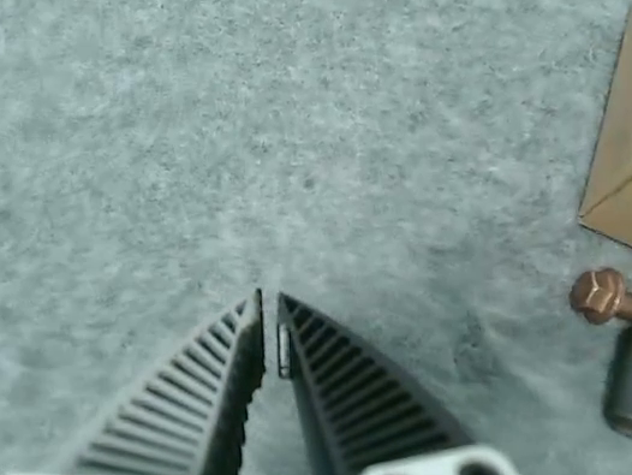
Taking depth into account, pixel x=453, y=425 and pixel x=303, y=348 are 1.4 inches apart.
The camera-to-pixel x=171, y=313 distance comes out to 7.0 inches.
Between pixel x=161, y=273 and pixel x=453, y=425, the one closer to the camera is pixel x=453, y=425.
